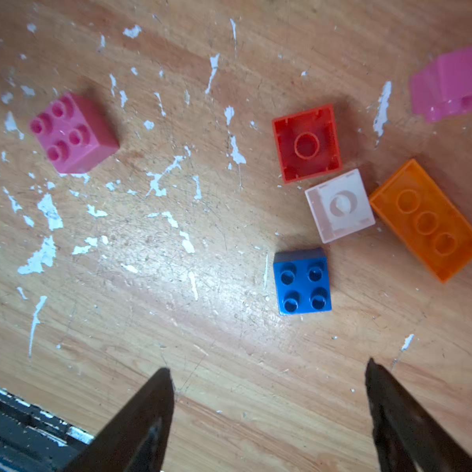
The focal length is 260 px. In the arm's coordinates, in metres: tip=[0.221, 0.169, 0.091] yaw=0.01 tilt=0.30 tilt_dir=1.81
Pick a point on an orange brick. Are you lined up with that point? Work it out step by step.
Orange brick: pixel (426, 219)
Spot straight below the gripper: (279, 301)
Error right in the picture ≈ 0.084 m
Error up in the picture ≈ 0.046 m
Picture right, in the arm's axes = (cos(yaw), sin(yaw)) = (cos(0.01), sin(0.01)) = (1.000, 0.010)
Picture up, in the arm's axes = (-sin(yaw), cos(yaw)) = (-0.010, 1.000)
Move = error right × picture right + error up × picture up = 0.084 × (1.000, 0.010) + 0.046 × (-0.010, 1.000) = (0.084, 0.047) m
New position = tip + move = (0.221, 0.169) + (0.084, 0.047) = (0.305, 0.216) m
Length of the move = √(0.084² + 0.047²) = 0.096 m
Lined up (within 0.02 m)? 0.096 ≥ 0.02, so no
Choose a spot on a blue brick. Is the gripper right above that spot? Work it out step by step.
Blue brick: pixel (302, 281)
Spot straight below the gripper: (279, 301)
Error right in the picture ≈ 0.014 m
Error up in the picture ≈ 0.012 m
Picture right, in the arm's axes = (cos(yaw), sin(yaw)) = (cos(0.01), sin(0.01)) = (1.000, 0.010)
Picture up, in the arm's axes = (-sin(yaw), cos(yaw)) = (-0.010, 1.000)
Move = error right × picture right + error up × picture up = 0.014 × (1.000, 0.010) + 0.012 × (-0.010, 1.000) = (0.014, 0.012) m
New position = tip + move = (0.221, 0.169) + (0.014, 0.012) = (0.235, 0.181) m
Length of the move = √(0.014² + 0.012²) = 0.018 m
Lined up (within 0.02 m)? 0.018 < 0.02, so yes
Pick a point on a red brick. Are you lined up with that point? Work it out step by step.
Red brick: pixel (306, 142)
Spot straight below the gripper: (279, 301)
Error right in the picture ≈ 0.014 m
Error up in the picture ≈ 0.086 m
Picture right, in the arm's axes = (cos(yaw), sin(yaw)) = (cos(0.01), sin(0.01)) = (1.000, 0.010)
Picture up, in the arm's axes = (-sin(yaw), cos(yaw)) = (-0.010, 1.000)
Move = error right × picture right + error up × picture up = 0.014 × (1.000, 0.010) + 0.086 × (-0.010, 1.000) = (0.013, 0.086) m
New position = tip + move = (0.221, 0.169) + (0.013, 0.086) = (0.234, 0.255) m
Length of the move = √(0.013² + 0.086²) = 0.087 m
Lined up (within 0.02 m)? 0.087 ≥ 0.02, so no
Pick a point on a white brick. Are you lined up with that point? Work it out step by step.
White brick: pixel (339, 205)
Spot straight below the gripper: (279, 301)
Error right in the picture ≈ 0.035 m
Error up in the picture ≈ 0.054 m
Picture right, in the arm's axes = (cos(yaw), sin(yaw)) = (cos(0.01), sin(0.01)) = (1.000, 0.010)
Picture up, in the arm's axes = (-sin(yaw), cos(yaw)) = (-0.010, 1.000)
Move = error right × picture right + error up × picture up = 0.035 × (1.000, 0.010) + 0.054 × (-0.010, 1.000) = (0.034, 0.054) m
New position = tip + move = (0.221, 0.169) + (0.034, 0.054) = (0.255, 0.223) m
Length of the move = √(0.034² + 0.054²) = 0.064 m
Lined up (within 0.02 m)? 0.064 ≥ 0.02, so no
